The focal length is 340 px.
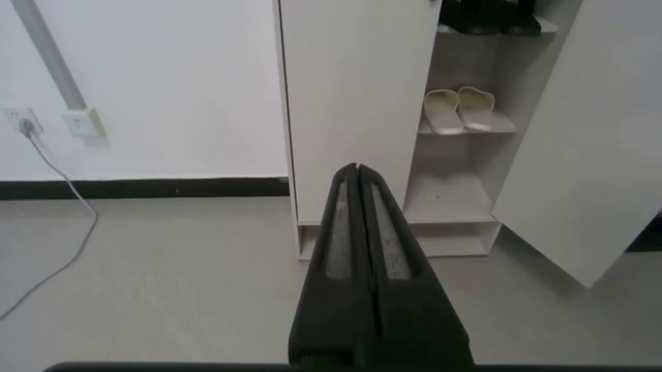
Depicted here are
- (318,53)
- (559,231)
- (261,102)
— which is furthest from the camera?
(261,102)

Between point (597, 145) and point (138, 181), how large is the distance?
1289 millimetres

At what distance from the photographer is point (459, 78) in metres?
1.000

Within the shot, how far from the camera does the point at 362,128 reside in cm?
72.9

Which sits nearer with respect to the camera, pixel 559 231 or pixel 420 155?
pixel 559 231

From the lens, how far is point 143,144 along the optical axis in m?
1.088

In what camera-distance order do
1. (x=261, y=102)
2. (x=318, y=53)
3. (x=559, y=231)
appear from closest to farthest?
(x=318, y=53), (x=559, y=231), (x=261, y=102)

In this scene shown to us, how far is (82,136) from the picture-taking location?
1.062 metres

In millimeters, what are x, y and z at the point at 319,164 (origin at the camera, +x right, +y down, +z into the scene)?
(-21, -58, 783)

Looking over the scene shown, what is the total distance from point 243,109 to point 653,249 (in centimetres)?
132.8

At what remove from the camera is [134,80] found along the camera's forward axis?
3.146 feet

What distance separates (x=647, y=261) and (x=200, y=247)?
135.7 cm

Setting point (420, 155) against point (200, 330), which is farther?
point (420, 155)

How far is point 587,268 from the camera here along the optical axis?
751 millimetres

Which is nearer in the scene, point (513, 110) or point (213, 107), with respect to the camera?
point (513, 110)

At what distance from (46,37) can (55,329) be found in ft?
2.453

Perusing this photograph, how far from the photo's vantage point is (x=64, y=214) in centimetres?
116.7

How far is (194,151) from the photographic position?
111.0 cm

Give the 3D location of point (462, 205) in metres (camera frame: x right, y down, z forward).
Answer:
(0.389, 0.044, 0.981)

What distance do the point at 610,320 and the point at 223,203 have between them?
3.906ft

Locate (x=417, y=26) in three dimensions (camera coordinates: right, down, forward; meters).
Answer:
(0.158, -0.290, 0.601)

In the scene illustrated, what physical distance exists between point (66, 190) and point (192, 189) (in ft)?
1.462

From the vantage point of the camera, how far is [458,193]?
1.014 meters
